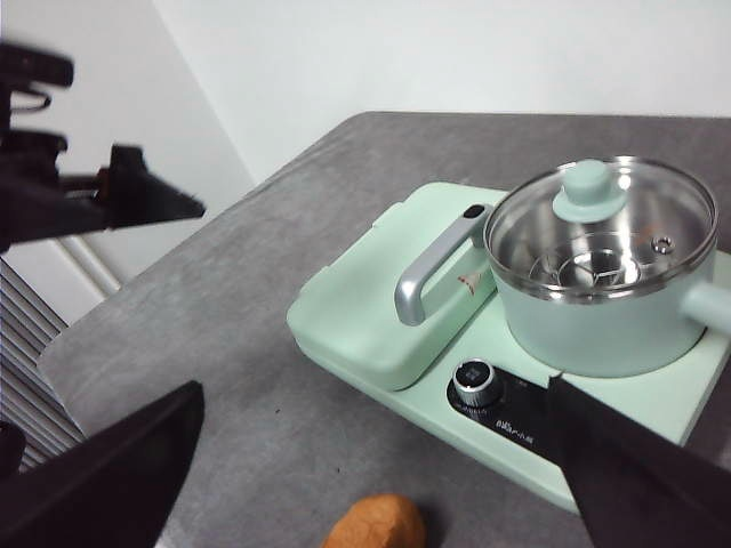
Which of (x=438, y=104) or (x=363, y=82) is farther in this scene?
(x=363, y=82)

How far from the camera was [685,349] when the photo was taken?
0.369 m

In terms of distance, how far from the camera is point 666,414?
34.6 centimetres

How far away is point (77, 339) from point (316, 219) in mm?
416

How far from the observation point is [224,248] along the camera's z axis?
870mm

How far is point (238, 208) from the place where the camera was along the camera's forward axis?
974mm

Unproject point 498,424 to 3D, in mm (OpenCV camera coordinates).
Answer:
(92, 113, 382)

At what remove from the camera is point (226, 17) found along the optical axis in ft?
3.924

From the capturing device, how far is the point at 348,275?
1.755 feet

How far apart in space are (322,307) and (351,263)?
65 millimetres

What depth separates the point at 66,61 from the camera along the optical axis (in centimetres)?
32.4

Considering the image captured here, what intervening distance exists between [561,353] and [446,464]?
0.455ft

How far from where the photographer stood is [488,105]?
0.901 meters

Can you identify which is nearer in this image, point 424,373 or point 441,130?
point 424,373

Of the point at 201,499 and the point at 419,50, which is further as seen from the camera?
the point at 419,50

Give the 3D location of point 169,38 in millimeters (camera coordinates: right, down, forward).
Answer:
(-525, -601, 1326)

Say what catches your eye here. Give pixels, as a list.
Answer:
- pot (604,275)

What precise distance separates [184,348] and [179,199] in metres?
0.399
